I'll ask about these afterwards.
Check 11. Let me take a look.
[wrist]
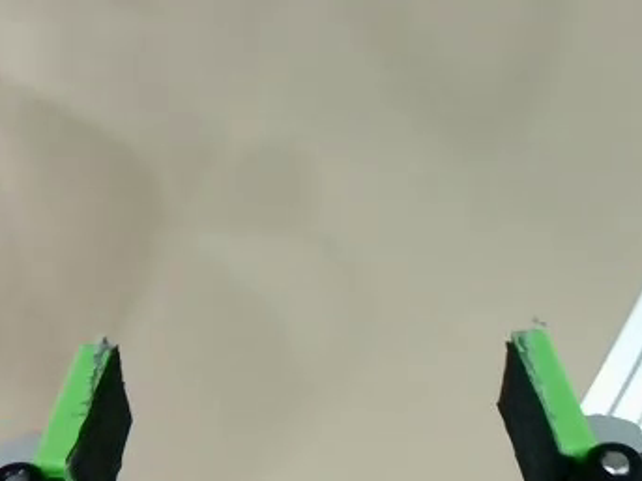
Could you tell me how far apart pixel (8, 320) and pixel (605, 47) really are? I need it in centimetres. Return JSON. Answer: {"result_cm": 35.7}
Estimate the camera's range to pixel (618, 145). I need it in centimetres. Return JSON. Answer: {"result_cm": 33.8}
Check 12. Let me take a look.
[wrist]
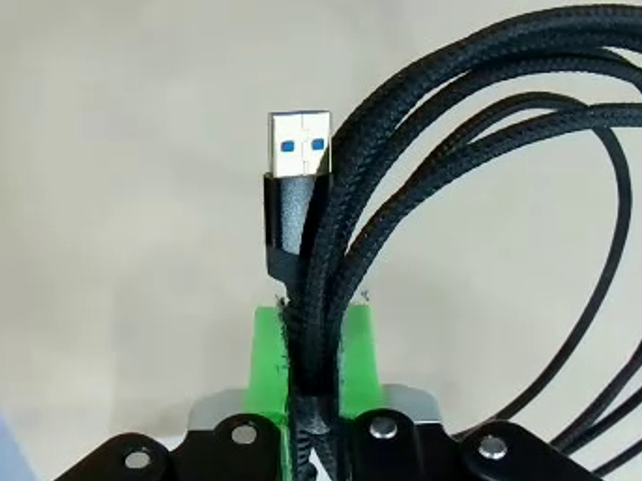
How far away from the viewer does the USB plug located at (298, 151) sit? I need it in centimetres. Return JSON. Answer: {"result_cm": 12.8}
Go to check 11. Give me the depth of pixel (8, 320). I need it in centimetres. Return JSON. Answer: {"result_cm": 34.3}
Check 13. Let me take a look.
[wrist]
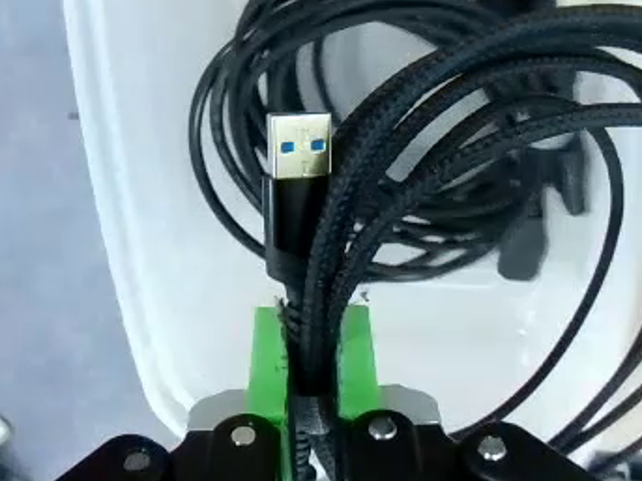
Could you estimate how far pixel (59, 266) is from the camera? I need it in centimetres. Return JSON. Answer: {"result_cm": 167.3}
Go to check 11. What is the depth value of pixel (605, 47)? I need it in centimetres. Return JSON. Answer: {"result_cm": 33.4}
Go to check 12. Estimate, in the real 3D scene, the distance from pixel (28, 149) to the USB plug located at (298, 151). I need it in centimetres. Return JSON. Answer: {"result_cm": 30.9}
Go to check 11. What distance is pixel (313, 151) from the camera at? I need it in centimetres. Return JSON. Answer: {"result_cm": 33.8}
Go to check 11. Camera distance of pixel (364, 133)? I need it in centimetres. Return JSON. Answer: {"result_cm": 33.7}
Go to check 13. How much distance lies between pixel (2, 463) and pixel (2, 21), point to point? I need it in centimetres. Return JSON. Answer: {"result_cm": 162.5}
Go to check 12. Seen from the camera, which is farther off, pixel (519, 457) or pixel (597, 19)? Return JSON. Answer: {"result": "pixel (597, 19)"}
